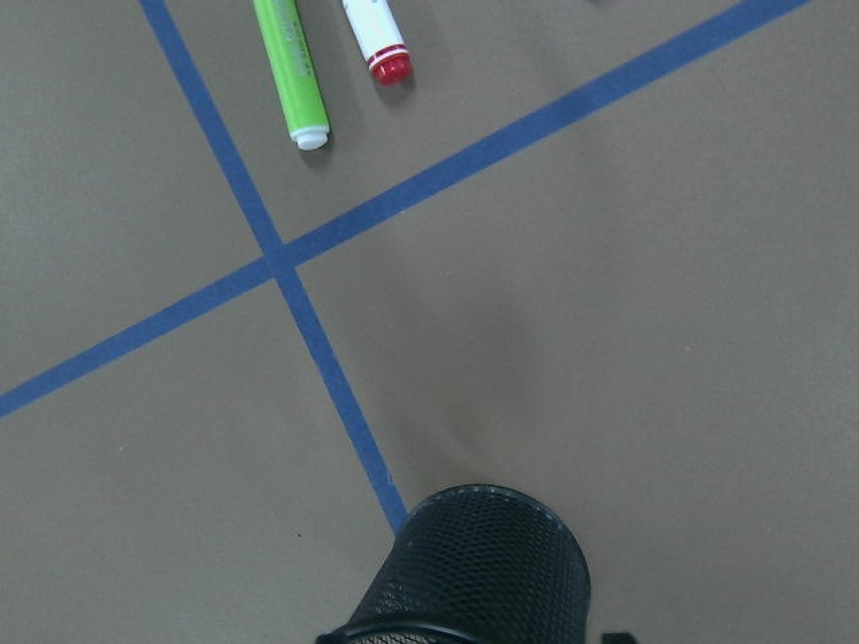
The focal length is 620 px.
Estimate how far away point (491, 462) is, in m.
0.253
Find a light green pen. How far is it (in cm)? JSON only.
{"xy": [285, 40], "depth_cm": 23.4}
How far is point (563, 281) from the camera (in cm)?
23.4
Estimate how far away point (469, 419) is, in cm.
25.2
